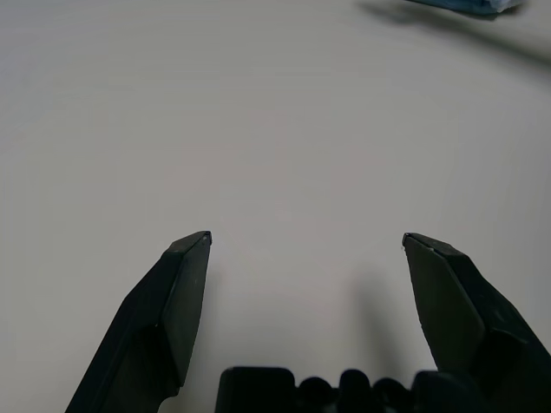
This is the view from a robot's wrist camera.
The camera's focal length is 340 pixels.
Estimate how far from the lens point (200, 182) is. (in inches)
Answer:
Point (200, 182) sits about 8.7 inches away.
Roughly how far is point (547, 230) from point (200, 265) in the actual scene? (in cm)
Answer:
That's roughly 20.8 centimeters.
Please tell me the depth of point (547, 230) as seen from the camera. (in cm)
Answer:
I'd estimate 20.3 centimeters.
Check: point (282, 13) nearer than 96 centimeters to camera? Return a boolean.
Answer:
true
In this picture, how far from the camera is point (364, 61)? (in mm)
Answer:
Maybe 355 millimeters.
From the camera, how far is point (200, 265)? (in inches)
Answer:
Roughly 4.4 inches.
